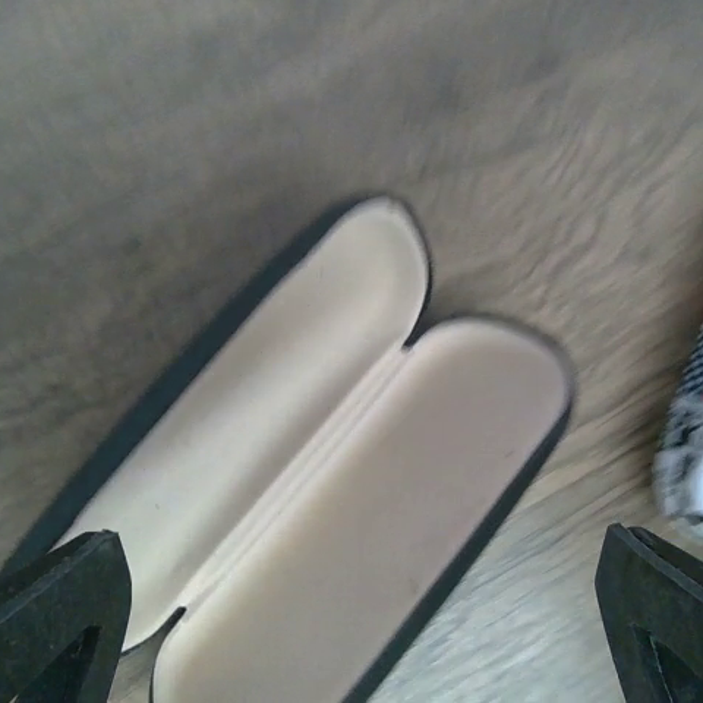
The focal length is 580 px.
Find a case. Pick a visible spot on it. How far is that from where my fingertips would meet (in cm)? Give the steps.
Where the fingertips would meet: at (363, 565), depth ~ 9.5 cm
Case: at (311, 479), depth ~ 19.5 cm
Forward = object depth - fingertip depth = 19.5 - 9.5 = 10.0 cm
Right of the fingertips ~ -1.7 cm
Down from the fingertips ~ 0.7 cm
Distance = sqrt(forward**2 + right**2 + down**2) = sqrt(10.0**2 + (-1.7)**2 + 0.7**2) = 10.2 cm
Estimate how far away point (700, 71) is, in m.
0.23
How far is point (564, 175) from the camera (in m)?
0.22
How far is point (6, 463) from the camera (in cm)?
18.2
